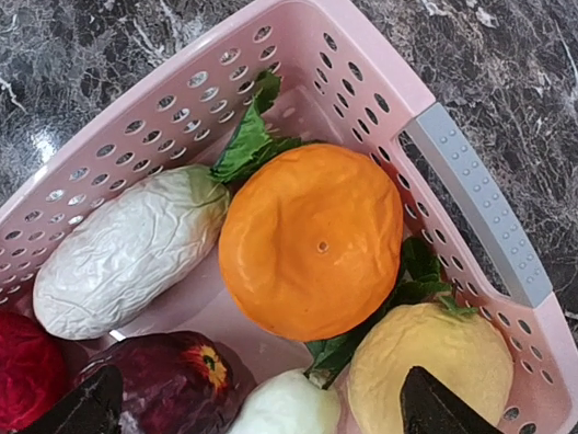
point column 495, row 260 distance from lens: 4.7 inches
lens-to-point column 160, row 296 distance: 7.7 inches
point column 83, row 18 vs point column 458, row 355 closest: point column 458, row 355
point column 336, row 172 range from camera: 5.4 inches
